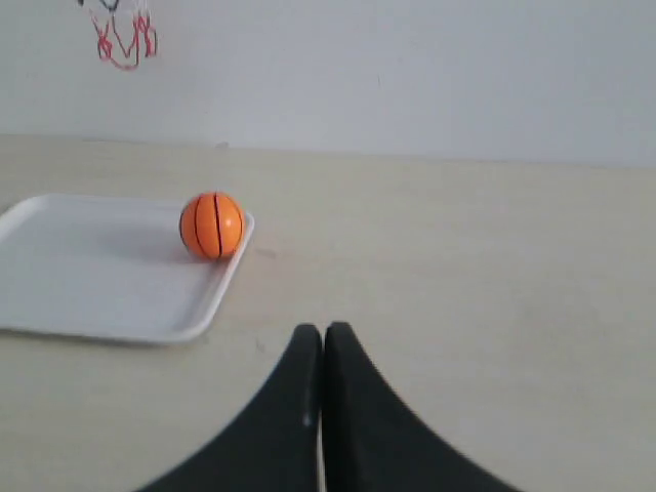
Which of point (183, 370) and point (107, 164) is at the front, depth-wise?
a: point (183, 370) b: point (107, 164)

a

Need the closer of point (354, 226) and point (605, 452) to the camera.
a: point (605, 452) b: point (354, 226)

a

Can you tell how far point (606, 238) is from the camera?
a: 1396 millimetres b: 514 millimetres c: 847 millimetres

b

